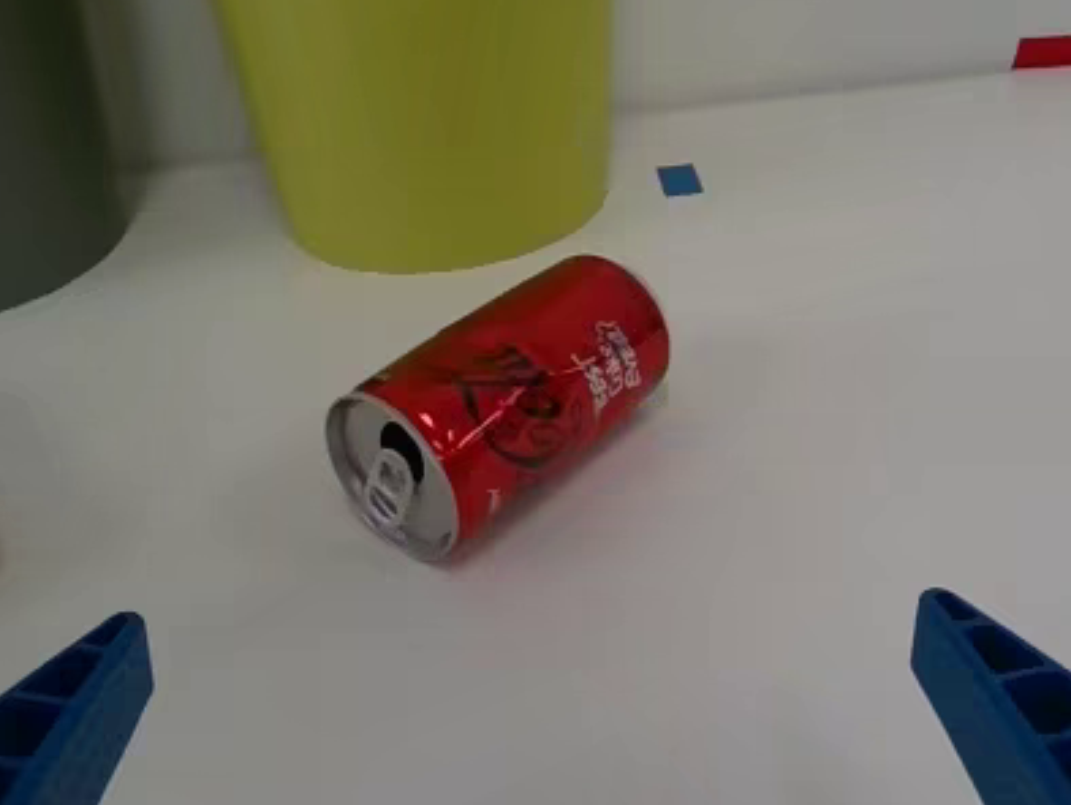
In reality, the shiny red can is 5 cm wide.
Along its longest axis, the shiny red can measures 11 cm.
